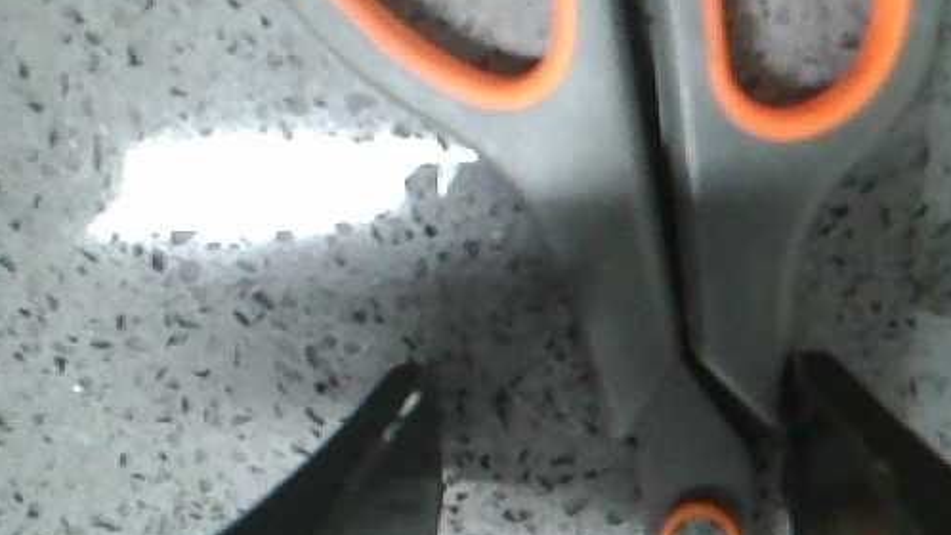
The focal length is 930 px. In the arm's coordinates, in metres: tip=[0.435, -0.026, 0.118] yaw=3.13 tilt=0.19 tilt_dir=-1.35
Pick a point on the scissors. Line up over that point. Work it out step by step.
Scissors: at (673, 188)
Spot straight below the gripper: (617, 410)
Offset right in the image ≈ 0.008 m
Offset up in the image ≈ 0.030 m
Image right, in the arm's axes = (cos(yaw), sin(yaw)) = (cos(3.13), sin(3.13)) = (-1.000, 0.012)
Image up, in the arm's axes = (-sin(yaw), cos(yaw)) = (-0.012, -1.000)
Move = offset right * image right + offset up * image up = 0.008 * (-1.000, 0.012) + 0.030 * (-0.012, -1.000) = (-0.008, -0.030) m
Goal = tip + move = (0.435, -0.026) + (-0.008, -0.030) = (0.427, -0.056) m
Distance to move = sqrt((-0.008)^2 + (-0.030)^2) = 0.031 m
Lined up before the move (within 0.02 m)? 0.031 >= 0.02, so no
